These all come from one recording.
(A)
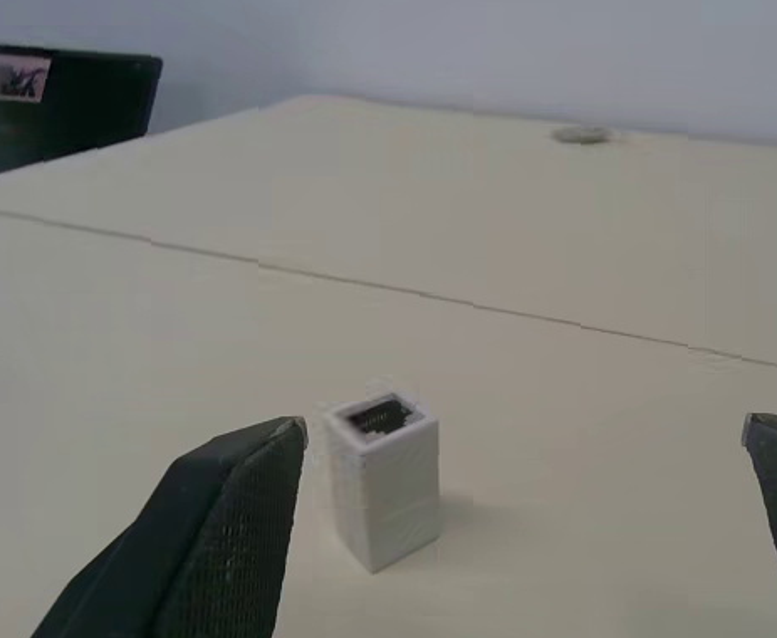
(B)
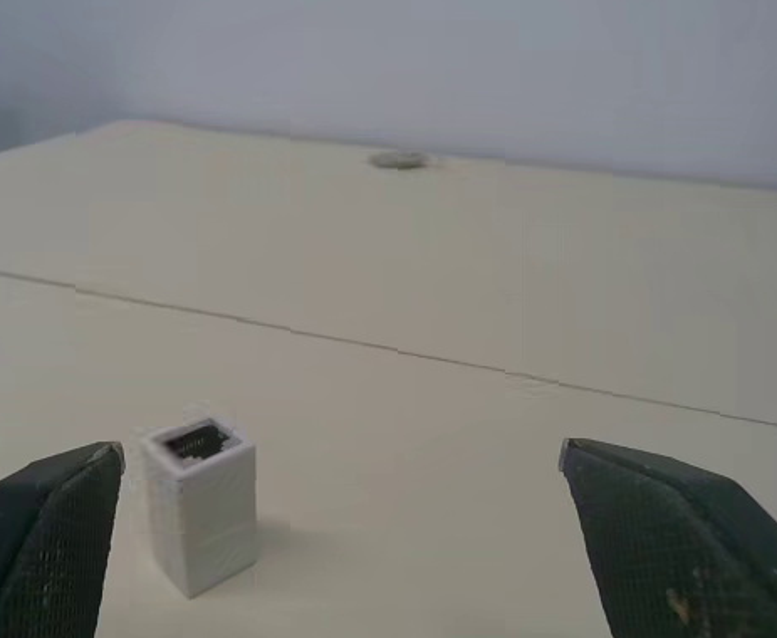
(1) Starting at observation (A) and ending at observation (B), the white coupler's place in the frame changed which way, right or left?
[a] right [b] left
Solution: b
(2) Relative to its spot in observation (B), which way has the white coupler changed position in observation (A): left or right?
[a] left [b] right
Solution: b
